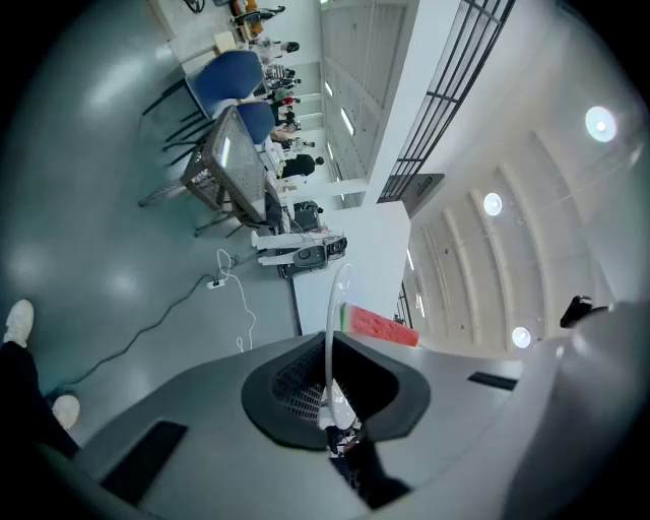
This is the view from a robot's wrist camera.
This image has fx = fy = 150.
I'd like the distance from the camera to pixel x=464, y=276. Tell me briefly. Around 4.6 m.
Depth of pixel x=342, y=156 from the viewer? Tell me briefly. It's 5.8 m away.
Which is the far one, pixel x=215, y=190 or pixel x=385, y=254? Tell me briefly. Probably pixel x=385, y=254.
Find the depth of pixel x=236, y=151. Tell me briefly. Roughly 0.8 m from the viewpoint.
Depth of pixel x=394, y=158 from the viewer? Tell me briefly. Pixel x=394, y=158 sits about 2.6 m away.
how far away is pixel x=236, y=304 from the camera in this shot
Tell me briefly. It's roughly 1.5 m from the lens.
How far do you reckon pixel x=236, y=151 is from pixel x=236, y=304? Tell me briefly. My estimate is 1.4 m.
